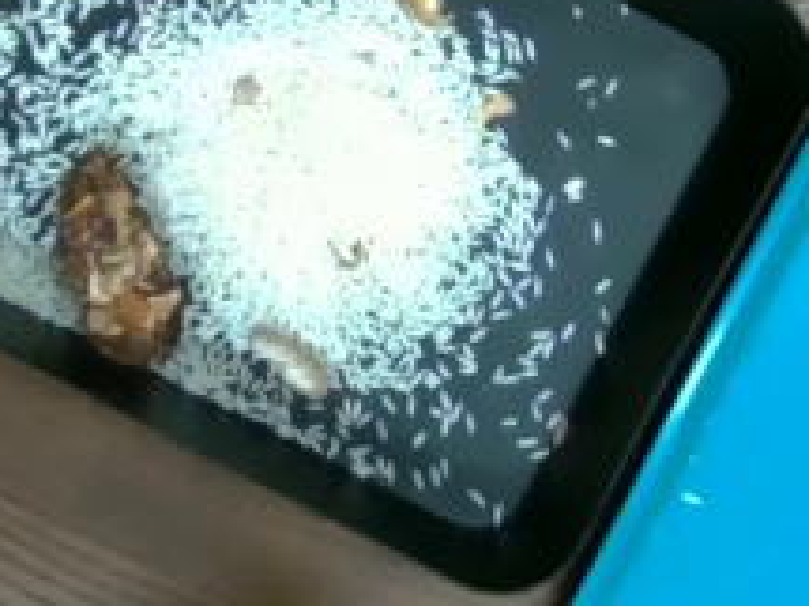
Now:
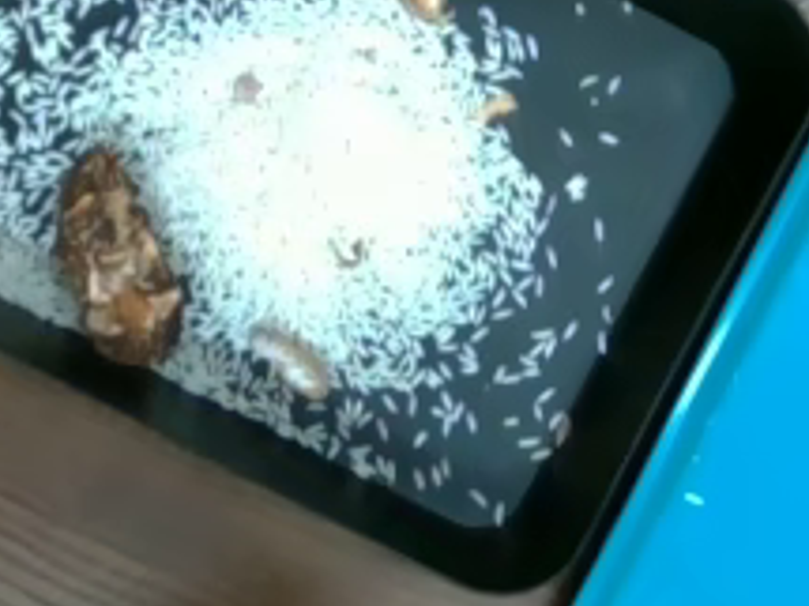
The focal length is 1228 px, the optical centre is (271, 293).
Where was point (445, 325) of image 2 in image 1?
[444, 326]
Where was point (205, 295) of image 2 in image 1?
[205, 296]
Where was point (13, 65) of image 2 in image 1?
[14, 67]
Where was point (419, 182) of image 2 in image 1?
[418, 184]
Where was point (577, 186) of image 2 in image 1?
[575, 187]
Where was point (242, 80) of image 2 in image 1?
[242, 82]
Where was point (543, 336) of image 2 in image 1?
[541, 337]
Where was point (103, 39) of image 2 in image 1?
[103, 41]
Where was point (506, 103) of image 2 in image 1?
[504, 105]
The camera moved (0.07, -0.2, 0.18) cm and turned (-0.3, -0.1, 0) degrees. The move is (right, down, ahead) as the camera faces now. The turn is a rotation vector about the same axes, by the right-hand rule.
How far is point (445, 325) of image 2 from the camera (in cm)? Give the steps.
Match in image 1: (444, 326)
Lens distortion: small
Without the rotation = (444, 326) rotated by (0.3, 0.1, 0) degrees = (446, 320)
Disparity in y = 320 - 325 = -5 px, too small to triangulate
Depth by eye: about 37.6 cm
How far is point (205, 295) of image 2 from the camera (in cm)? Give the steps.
Match in image 1: (205, 296)
Lens distortion: small
Without the rotation = (205, 296) rotated by (0.3, 0.1, 0) degrees = (207, 290)
Disparity in y = 290 - 295 = -5 px, too small to triangulate
Depth by eye: about 37.8 cm
